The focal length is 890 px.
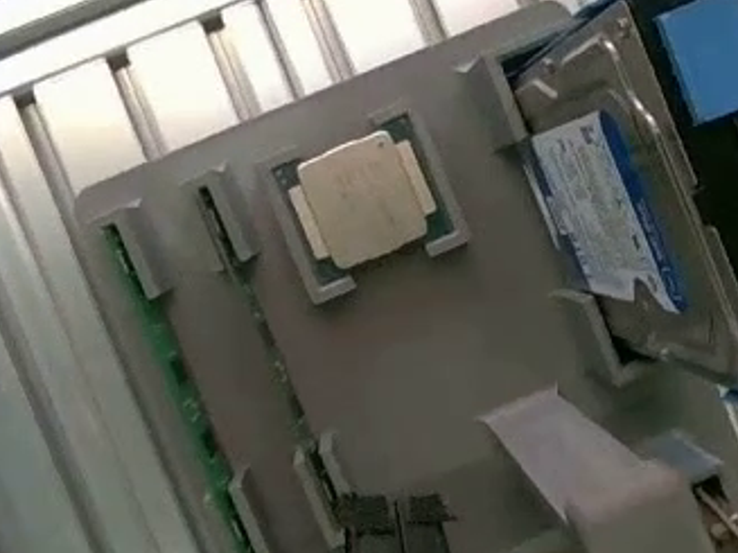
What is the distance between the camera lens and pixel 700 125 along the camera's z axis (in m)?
0.20

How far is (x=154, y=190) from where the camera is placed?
342 millimetres

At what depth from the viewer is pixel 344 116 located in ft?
1.13

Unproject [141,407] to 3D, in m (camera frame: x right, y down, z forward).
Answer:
(-0.091, 0.052, 0.357)

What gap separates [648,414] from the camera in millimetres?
356

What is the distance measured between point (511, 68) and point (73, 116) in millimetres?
171

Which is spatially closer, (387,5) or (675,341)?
(675,341)

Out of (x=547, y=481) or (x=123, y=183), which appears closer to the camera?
(x=547, y=481)

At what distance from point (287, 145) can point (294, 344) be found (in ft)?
0.25

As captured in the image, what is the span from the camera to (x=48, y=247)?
0.35 m

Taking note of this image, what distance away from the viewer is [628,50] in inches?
8.08

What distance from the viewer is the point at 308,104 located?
343mm

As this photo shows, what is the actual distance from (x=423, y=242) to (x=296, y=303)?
5.4 centimetres

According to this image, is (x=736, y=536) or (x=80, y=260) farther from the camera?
(x=80, y=260)

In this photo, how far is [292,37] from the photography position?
0.35 m

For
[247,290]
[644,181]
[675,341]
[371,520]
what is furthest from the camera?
[247,290]

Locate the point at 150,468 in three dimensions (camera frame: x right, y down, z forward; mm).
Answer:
(-87, 76, 356)

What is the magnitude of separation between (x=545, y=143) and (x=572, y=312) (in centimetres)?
6.9

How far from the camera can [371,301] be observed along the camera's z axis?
34.6 cm

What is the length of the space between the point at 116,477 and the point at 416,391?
0.409 feet

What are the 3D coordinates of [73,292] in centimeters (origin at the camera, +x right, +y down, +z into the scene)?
(-11.7, 0.6, 35.1)

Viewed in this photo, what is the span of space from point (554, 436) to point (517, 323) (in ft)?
0.20

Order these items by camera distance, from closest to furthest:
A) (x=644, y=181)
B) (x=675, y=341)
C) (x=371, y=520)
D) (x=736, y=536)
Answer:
(x=371, y=520) < (x=644, y=181) < (x=675, y=341) < (x=736, y=536)
